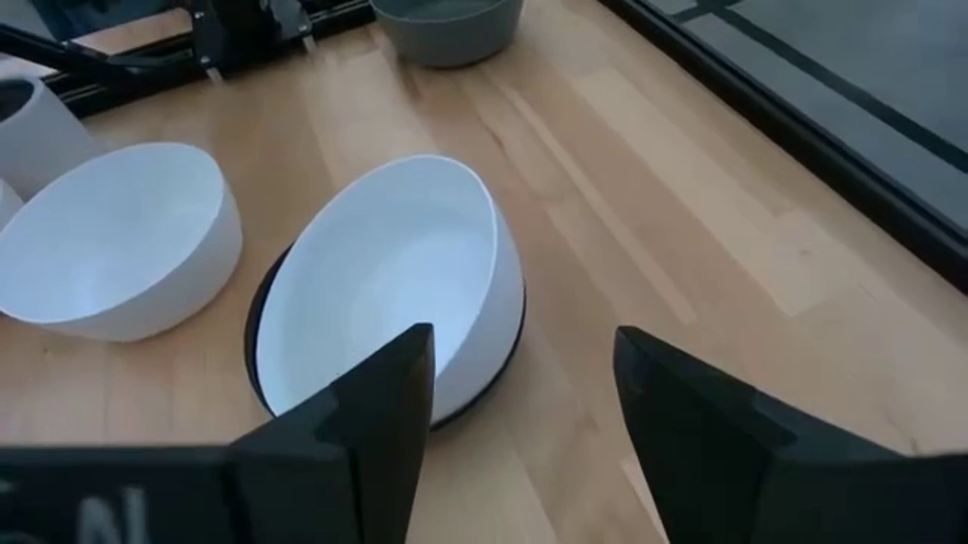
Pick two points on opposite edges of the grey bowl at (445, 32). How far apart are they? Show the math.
True span ≈ 12.5 cm
Opposite edges: (386, 34), (513, 34)
Span in the image = 513 - 386 = 127 px
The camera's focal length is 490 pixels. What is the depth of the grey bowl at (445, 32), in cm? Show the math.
Distance from the camera = focal length · true span / span in the image = 490 · 12.5 / 127 = 48.2 cm
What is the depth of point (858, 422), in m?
0.26
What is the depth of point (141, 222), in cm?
40.0
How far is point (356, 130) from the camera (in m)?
0.46
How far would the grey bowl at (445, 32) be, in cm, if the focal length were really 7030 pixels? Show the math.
Distance from the camera = focal length · true span / span in the image = 7030 · 12.5 / 127 = 691.9 cm
